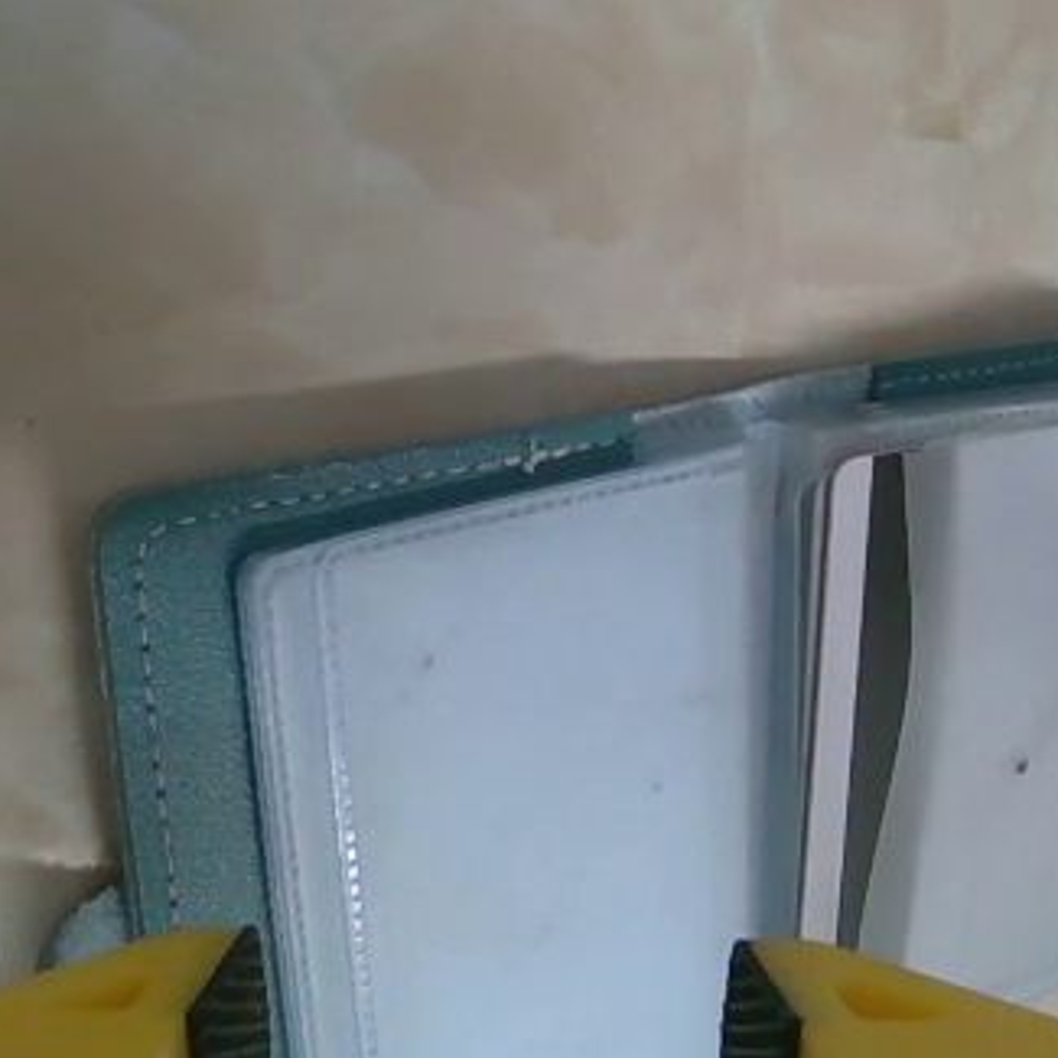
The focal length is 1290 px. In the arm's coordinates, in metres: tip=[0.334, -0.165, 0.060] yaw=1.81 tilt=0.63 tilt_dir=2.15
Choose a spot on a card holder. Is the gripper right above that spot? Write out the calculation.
Card holder: pixel (574, 812)
Going straight down, the gripper lands at: (280, 805)
Gap right in the picture ≈ 0.034 m
Gap up in the picture ≈ -0.009 m
Picture right, in the arm's axes = (cos(yaw), sin(yaw)) = (cos(1.81), sin(1.81)) = (-0.237, 0.972)
Picture up, in the arm's axes = (-sin(yaw), cos(yaw)) = (-0.972, -0.237)
Move = gap right × picture right + gap up × picture up = 0.034 × (-0.237, 0.972) + (-0.009) × (-0.972, -0.237) = (0.001, 0.035) m
New position = tip + move = (0.334, -0.165) + (0.001, 0.035) = (0.335, -0.130) m
Length of the move = √(0.001² + 0.035²) = 0.035 m
Lined up (within 0.02 m)? 0.035 ≥ 0.02, so no
